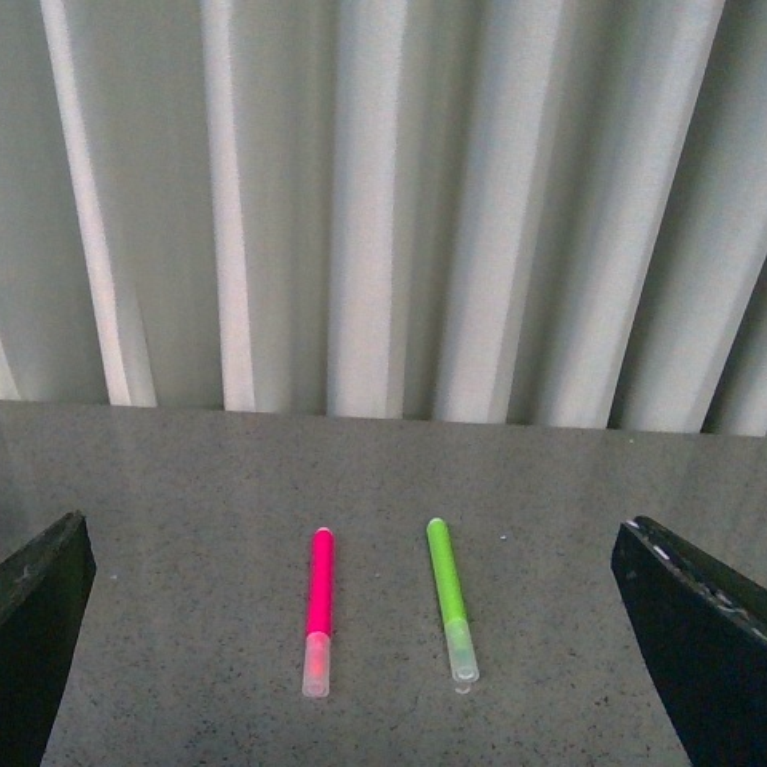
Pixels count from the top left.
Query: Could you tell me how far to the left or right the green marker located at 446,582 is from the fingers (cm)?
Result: right 10
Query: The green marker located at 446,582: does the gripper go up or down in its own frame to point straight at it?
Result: down
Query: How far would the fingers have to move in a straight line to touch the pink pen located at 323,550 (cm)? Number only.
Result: 38
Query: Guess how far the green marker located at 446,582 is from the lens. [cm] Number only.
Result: 44
